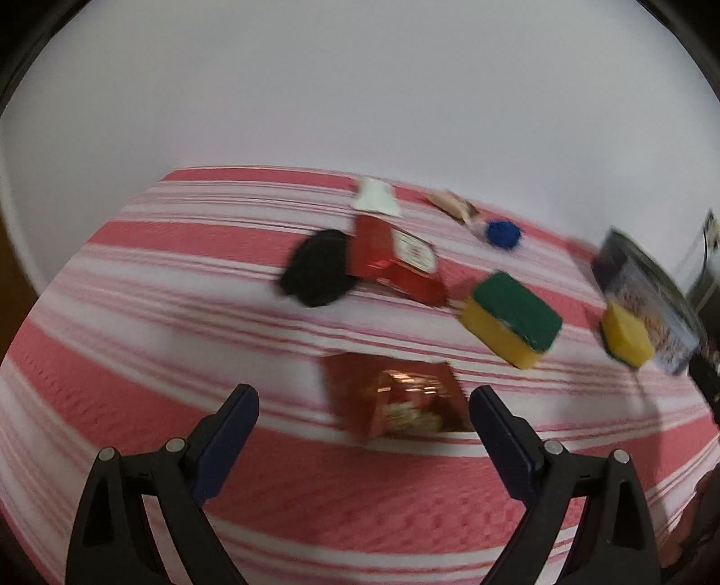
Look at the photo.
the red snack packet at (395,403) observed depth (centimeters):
11.7
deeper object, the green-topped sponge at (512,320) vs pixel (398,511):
green-topped sponge at (512,320)
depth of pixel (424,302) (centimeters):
19.3
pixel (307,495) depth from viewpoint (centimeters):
10.2
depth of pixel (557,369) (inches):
6.7
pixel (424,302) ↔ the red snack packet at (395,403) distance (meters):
0.094
